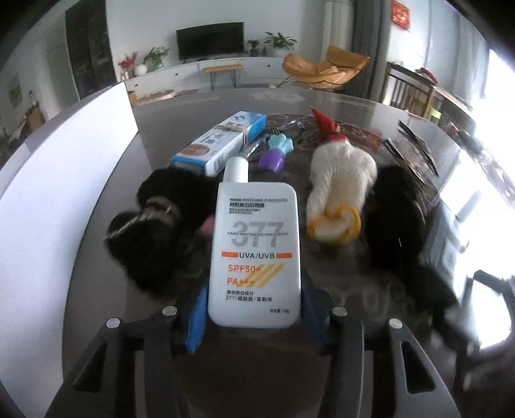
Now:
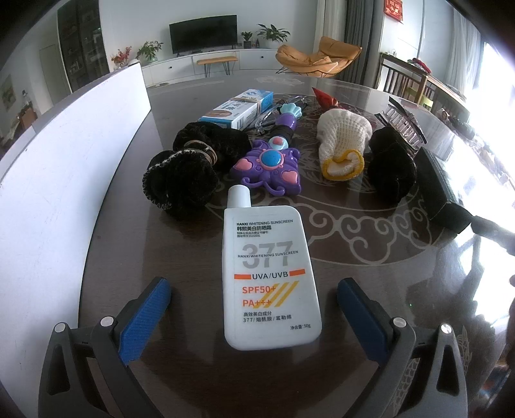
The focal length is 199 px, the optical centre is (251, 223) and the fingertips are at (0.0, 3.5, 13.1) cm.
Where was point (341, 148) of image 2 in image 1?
[334, 198]
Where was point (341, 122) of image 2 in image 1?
[337, 166]
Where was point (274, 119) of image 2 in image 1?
[262, 152]
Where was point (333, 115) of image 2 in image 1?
[329, 154]
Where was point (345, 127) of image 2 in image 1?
[342, 173]
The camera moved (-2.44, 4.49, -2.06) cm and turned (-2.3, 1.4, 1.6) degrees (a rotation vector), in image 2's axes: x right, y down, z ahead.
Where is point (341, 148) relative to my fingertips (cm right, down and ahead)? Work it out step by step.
In image 1: (334, 198)
Lens distortion: too large to triangulate
Depth ≈ 15.8 cm
Right of the camera ≈ 8.1 cm
Down from the camera ≈ -6.8 cm
Offset = (right, down, depth) − fingertips = (8.1, -6.8, 15.8) − (0.0, 3.5, 13.1) = (8.1, -10.3, 2.7) cm
Is that point where the fingertips would close? no
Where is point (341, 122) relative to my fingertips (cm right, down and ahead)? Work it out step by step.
In image 1: (337, 166)
Lens distortion: too large to triangulate
Depth ≈ 16.4 cm
Right of the camera ≈ 8.8 cm
Down from the camera ≈ -9.9 cm
Offset = (right, down, depth) − fingertips = (8.8, -9.9, 16.4) − (0.0, 3.5, 13.1) = (8.8, -13.4, 3.3) cm
Is that point where the fingertips would close? no
